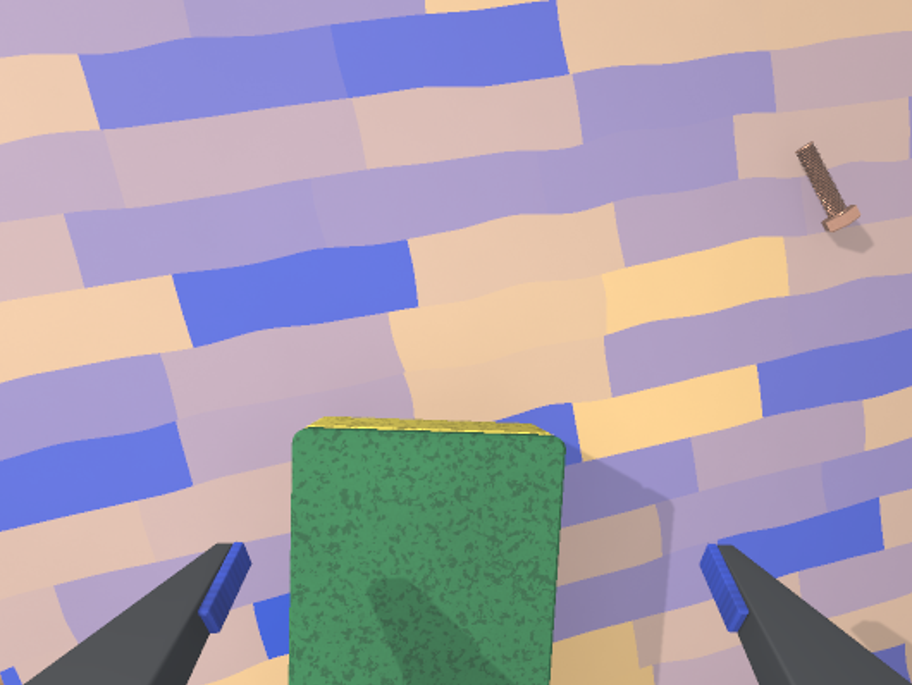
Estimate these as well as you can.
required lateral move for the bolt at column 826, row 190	right
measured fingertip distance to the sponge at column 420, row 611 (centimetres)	4
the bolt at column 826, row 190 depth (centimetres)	16
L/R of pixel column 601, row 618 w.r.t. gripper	right
